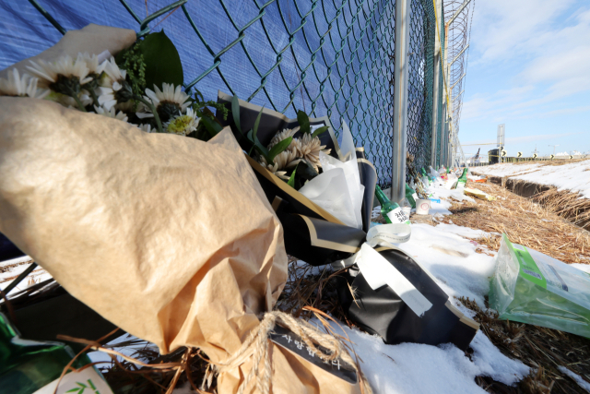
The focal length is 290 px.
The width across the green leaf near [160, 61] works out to 0.05 m.
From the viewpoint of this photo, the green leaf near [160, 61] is 0.45 m away.
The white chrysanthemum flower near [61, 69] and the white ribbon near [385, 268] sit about 0.54 m from each other.
